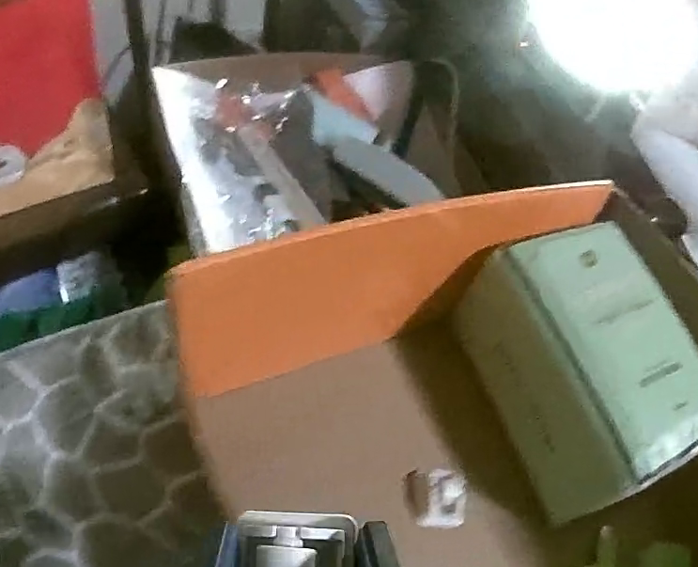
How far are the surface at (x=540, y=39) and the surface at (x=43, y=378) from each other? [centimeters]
around 57.1 centimeters
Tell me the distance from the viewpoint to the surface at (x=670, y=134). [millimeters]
around 772 millimeters
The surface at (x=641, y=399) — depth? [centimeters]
around 22.7 centimeters
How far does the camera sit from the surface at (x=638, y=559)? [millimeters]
around 255 millimeters
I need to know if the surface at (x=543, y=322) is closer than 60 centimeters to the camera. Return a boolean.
true
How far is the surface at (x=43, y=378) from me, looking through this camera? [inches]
around 10.2 inches
